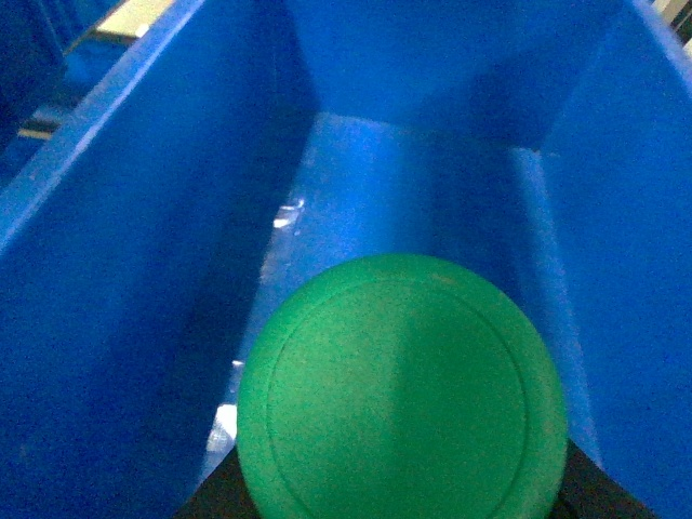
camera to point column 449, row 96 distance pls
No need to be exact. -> Around 0.47 metres
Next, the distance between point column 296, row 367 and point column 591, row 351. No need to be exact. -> Around 0.33 metres
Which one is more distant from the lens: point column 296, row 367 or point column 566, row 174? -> Point column 566, row 174
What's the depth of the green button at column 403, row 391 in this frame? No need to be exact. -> Around 0.06 metres
